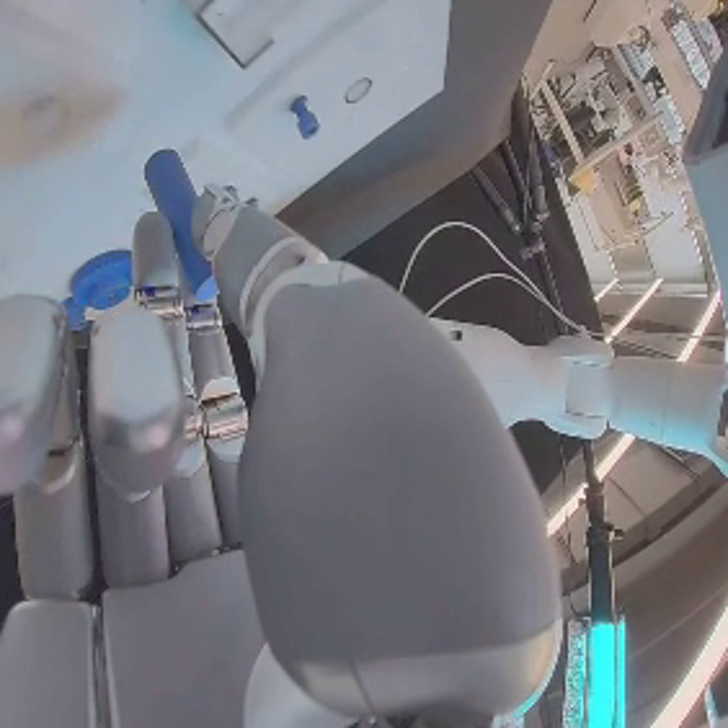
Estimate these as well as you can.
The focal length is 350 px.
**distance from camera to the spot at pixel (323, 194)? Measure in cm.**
38.4 cm

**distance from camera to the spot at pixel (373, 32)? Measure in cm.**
18.1 cm

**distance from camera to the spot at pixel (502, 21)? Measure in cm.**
24.6 cm

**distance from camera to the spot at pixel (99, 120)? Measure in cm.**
11.6 cm

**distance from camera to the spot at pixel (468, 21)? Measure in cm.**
22.3 cm

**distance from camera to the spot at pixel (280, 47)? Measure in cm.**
14.9 cm

